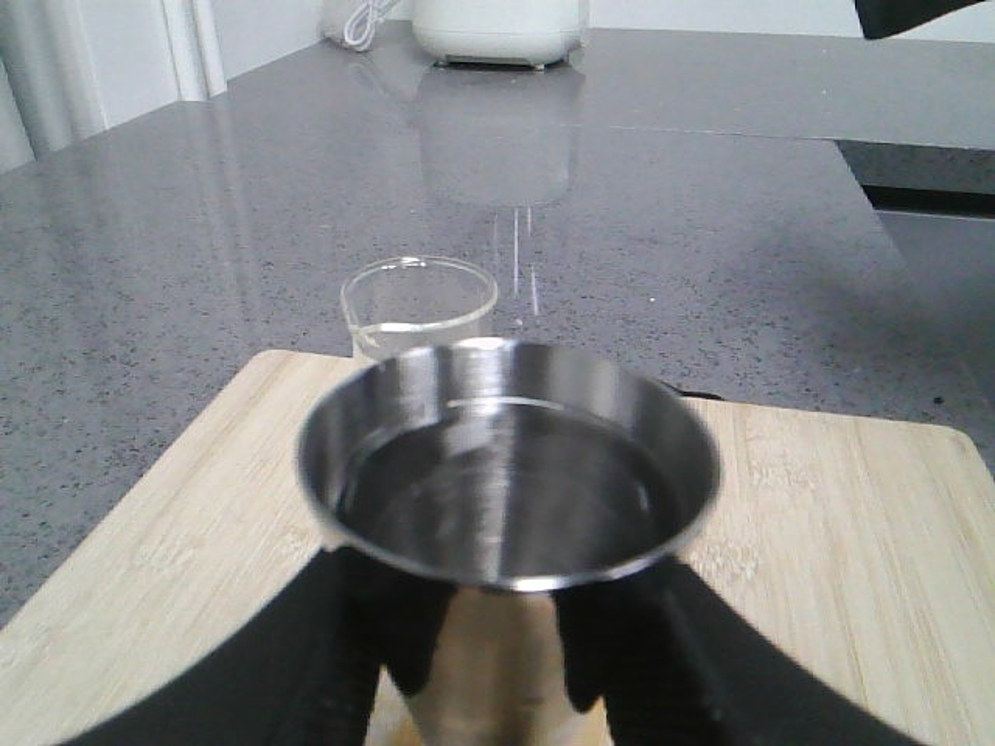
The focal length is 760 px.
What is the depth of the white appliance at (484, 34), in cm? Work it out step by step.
Actual size ~ 21.1 cm
Edge pixels: (414, 34), (586, 34)
Size in pixels = 586 - 414 = 172 px
Depth = focal length * actual size / size in pixels = 760 * 21.1 / 172 = 93.2 cm
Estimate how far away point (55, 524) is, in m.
0.261
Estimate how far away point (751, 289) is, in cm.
42.4
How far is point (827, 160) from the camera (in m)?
0.635
